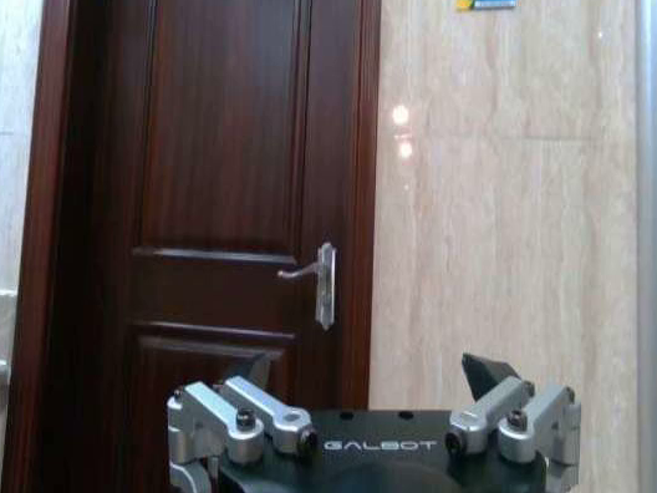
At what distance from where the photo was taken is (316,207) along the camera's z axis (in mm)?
960

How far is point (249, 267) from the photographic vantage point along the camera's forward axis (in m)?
0.980

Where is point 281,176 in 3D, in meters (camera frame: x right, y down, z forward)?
(-0.112, -0.129, 0.982)

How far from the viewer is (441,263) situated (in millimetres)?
805

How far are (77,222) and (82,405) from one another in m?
0.342

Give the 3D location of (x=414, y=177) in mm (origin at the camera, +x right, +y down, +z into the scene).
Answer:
(179, -108, 827)

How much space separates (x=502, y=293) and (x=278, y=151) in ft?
1.848

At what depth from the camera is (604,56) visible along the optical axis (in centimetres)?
77.4

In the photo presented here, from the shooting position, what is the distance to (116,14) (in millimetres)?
1101

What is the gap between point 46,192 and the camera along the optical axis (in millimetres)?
969

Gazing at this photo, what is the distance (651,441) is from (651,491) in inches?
2.43

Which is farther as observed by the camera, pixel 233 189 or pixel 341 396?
pixel 233 189

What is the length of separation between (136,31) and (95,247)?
0.440 meters

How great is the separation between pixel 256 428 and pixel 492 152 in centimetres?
78.0

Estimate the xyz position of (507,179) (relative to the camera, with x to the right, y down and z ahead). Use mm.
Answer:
(358, -101, 792)

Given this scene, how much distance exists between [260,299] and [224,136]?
0.321 metres

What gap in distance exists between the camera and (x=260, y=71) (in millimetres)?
1014

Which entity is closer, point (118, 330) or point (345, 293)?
point (345, 293)

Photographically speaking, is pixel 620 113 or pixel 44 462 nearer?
pixel 620 113

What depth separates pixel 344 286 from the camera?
823 millimetres

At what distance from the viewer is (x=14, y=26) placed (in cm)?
103.9
